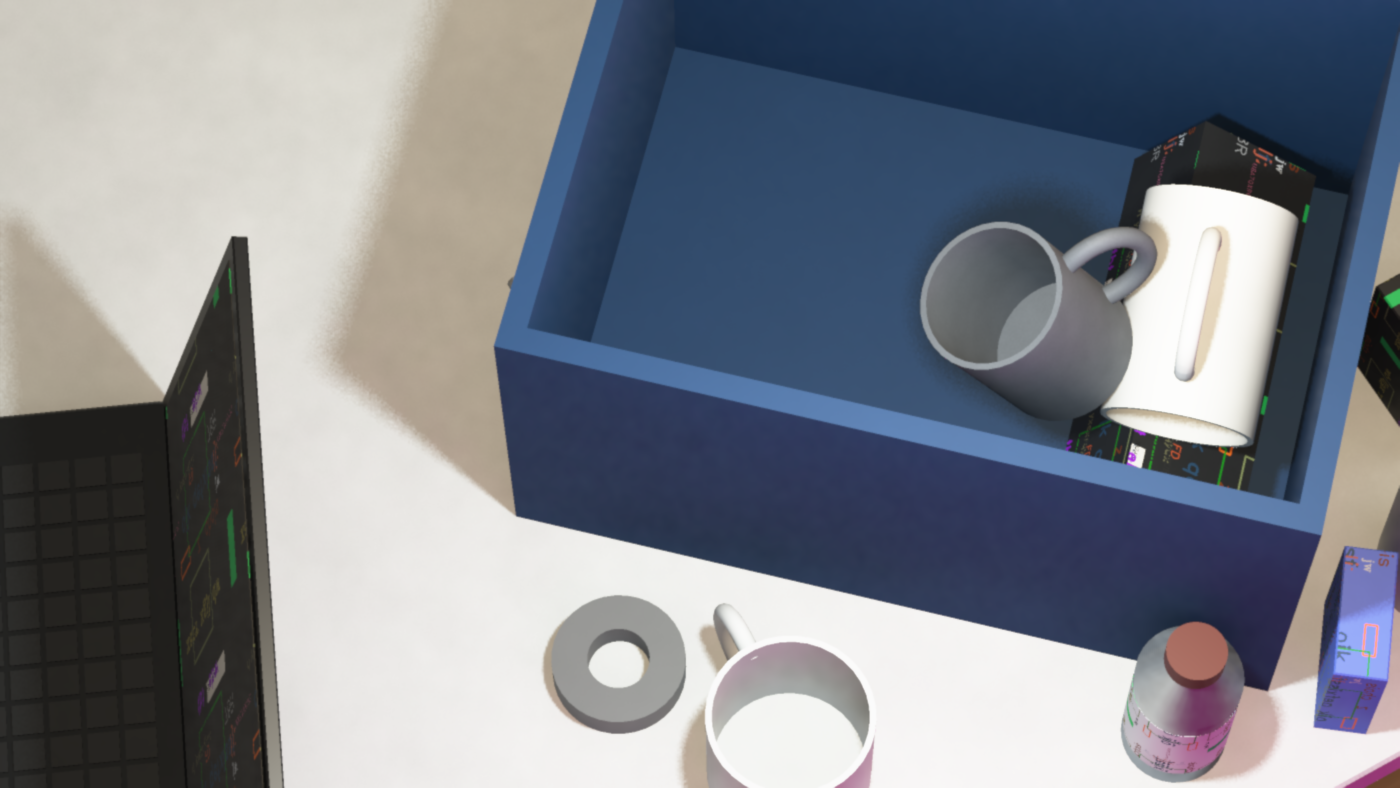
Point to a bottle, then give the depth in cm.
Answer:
(1182, 702), 208.3 cm

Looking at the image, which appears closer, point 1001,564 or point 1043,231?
point 1001,564

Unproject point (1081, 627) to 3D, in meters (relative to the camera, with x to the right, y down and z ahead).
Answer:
(0.194, 0.119, 2.173)

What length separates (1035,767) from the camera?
217.4 cm

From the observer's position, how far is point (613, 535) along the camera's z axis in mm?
2221

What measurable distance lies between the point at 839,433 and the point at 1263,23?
328 millimetres

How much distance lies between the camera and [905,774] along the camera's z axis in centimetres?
217.4

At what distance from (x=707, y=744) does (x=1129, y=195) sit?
15.15 inches

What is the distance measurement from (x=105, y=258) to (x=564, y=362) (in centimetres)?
37.3

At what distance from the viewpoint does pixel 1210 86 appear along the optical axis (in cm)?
222.6

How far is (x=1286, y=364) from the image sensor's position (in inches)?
88.92

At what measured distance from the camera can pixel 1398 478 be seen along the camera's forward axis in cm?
223.5

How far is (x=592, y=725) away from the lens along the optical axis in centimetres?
217.9

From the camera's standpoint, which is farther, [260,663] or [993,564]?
[993,564]

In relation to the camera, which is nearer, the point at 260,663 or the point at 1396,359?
the point at 260,663

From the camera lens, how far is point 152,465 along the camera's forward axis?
223.1cm

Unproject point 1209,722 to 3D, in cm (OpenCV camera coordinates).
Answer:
(25.0, 16.1, 209.2)

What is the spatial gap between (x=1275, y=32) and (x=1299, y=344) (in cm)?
19.1
